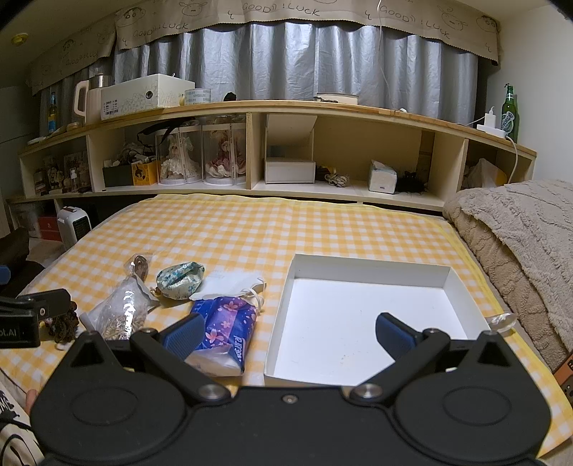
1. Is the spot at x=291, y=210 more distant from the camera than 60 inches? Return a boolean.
False
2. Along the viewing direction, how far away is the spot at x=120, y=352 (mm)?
About 76 millimetres.
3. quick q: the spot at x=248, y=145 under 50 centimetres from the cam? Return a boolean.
False
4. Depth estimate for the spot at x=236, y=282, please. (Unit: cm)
Estimated at 46.5 centimetres.
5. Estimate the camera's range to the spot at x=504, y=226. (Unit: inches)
That's 18.7 inches.
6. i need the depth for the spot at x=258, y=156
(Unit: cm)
I'd say 86.3 centimetres.
